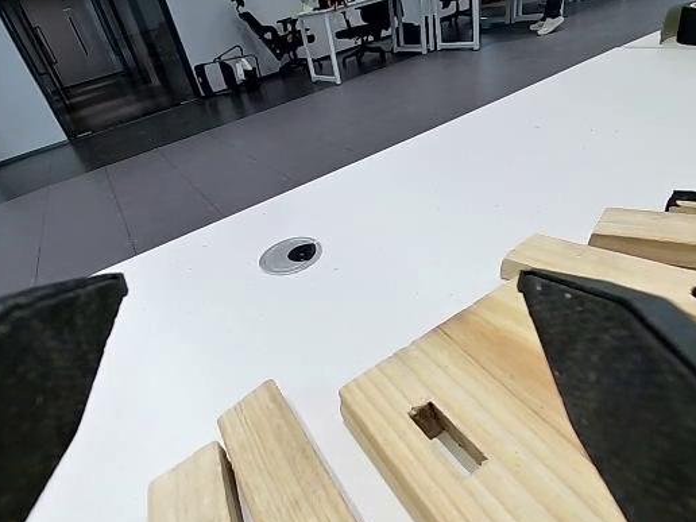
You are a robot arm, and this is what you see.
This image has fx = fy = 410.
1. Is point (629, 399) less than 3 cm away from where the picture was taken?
Nope.
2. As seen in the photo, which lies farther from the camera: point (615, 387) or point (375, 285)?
point (375, 285)
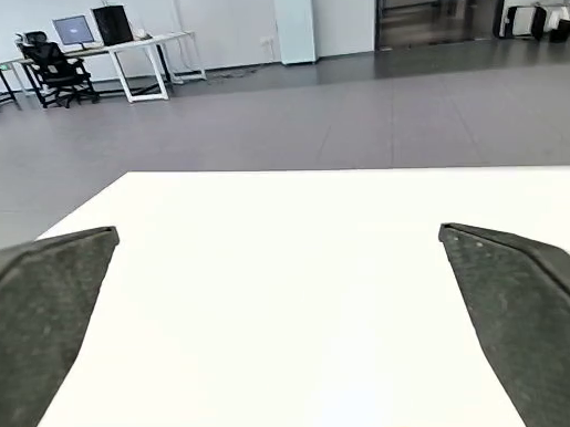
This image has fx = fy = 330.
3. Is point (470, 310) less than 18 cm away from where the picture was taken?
Yep.
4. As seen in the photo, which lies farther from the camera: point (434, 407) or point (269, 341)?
point (269, 341)
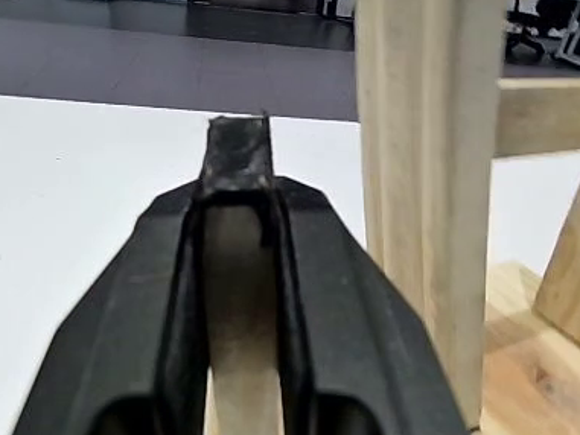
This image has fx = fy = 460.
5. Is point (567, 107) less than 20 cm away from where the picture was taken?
Yep.
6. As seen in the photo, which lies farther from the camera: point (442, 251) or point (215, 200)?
point (442, 251)
